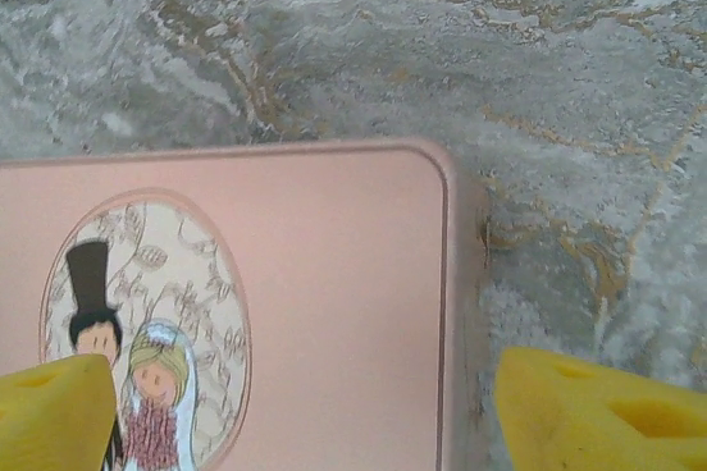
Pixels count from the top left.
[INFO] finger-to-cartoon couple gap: 0.129 meters
